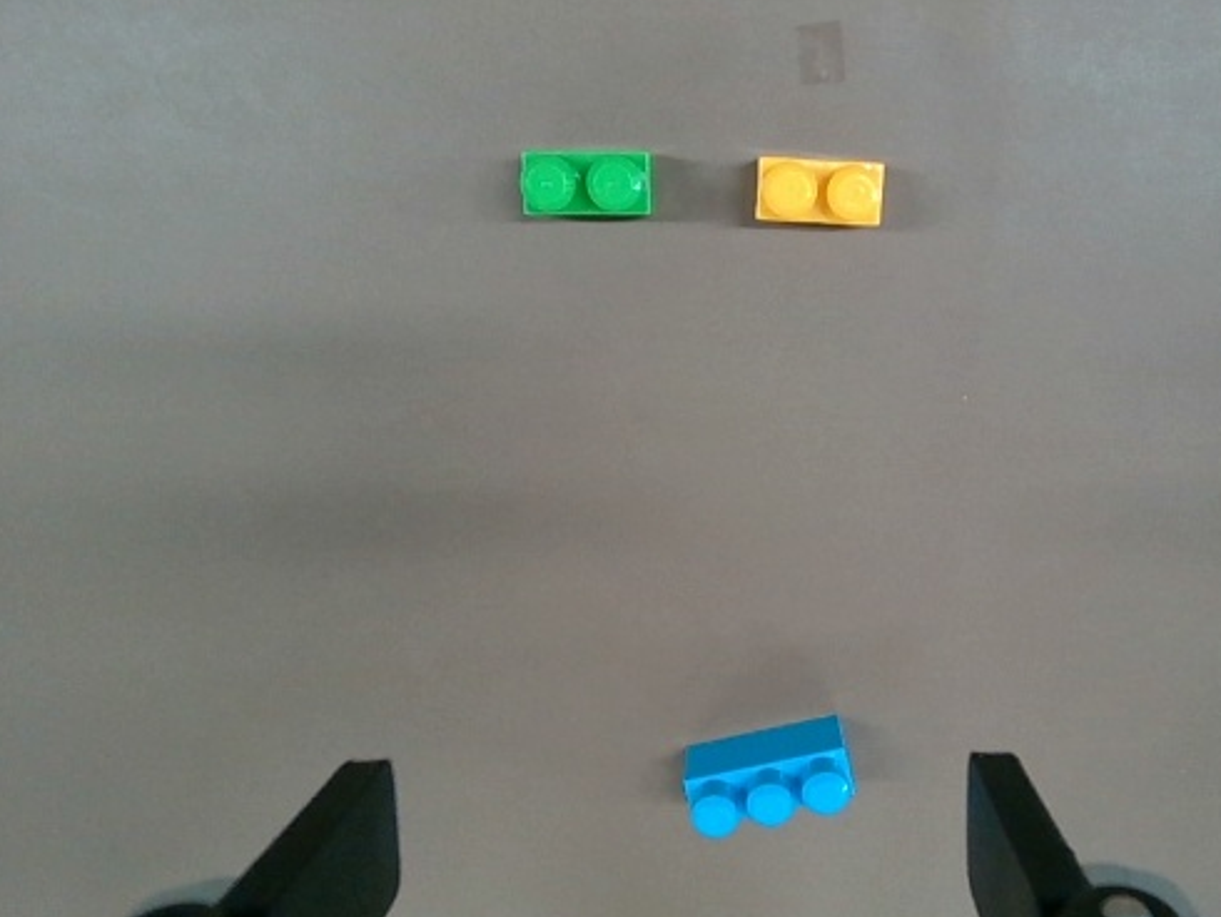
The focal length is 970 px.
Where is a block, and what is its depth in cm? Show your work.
Position in the image: (758, 773)
Edge pixels: (685, 795), (851, 761)
Span in the image = √((851 - 685)² + (795 - 761)²) = 169 px
Actual span ≈ 9.6 cm
Depth = focal length · actual span / span in the image = 970 · 9.6 / 169 = 55.1 cm
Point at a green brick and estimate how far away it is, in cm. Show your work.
Position in the image: (559, 180)
Edge pixels: (522, 183), (651, 183)
Span in the image = 651 - 522 = 129 px
Actual span ≈ 6.3 cm
Depth = focal length · actual span / span in the image = 970 · 6.3 / 129 = 47.4 cm
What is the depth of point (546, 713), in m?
0.576
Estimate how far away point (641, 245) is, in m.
0.518
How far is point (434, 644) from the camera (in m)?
0.565
